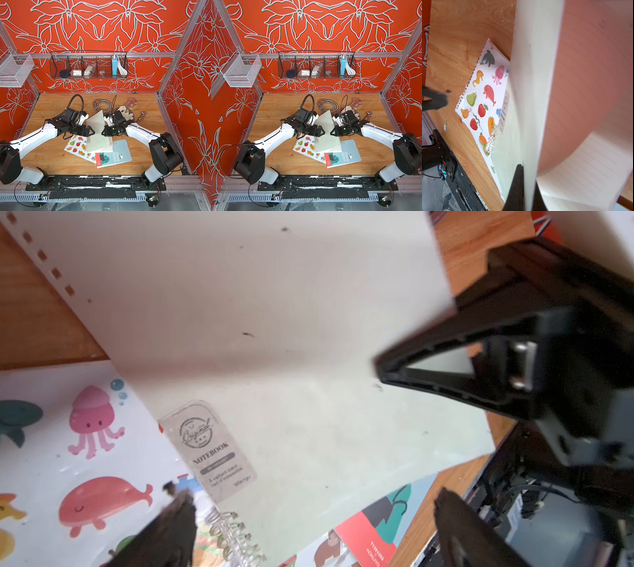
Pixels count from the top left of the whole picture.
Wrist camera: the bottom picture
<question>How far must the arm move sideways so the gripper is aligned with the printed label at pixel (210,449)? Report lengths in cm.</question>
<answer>For the printed label at pixel (210,449): 6.1cm left.</answer>
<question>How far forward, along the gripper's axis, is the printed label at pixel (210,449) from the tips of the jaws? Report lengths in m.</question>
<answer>0.066m.</answer>
